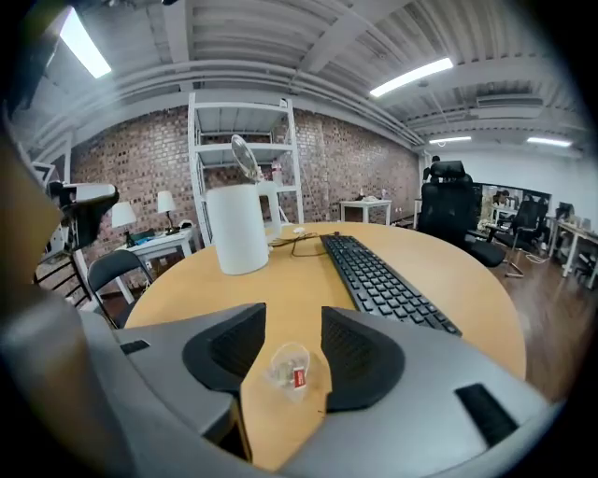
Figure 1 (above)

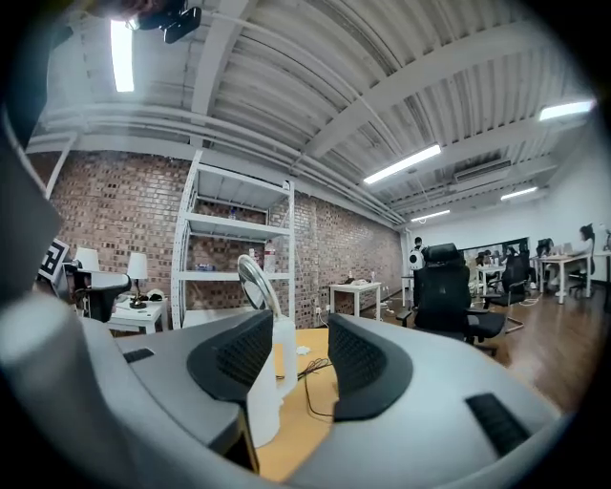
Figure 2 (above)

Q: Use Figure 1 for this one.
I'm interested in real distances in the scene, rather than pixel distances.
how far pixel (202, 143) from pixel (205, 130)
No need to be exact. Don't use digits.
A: seventeen centimetres
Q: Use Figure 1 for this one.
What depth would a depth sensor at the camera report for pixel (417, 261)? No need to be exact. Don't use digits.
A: twenty-nine centimetres
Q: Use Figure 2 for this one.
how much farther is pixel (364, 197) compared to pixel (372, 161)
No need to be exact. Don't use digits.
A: sixty-six centimetres
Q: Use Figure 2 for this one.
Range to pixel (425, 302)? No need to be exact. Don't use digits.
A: one hundred six centimetres
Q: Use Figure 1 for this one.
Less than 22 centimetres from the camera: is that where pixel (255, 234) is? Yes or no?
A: no
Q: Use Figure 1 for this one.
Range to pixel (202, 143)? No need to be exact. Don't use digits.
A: one hundred thirty-three centimetres
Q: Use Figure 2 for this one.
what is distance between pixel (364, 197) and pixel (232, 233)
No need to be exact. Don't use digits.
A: two hundred seventy-seven centimetres
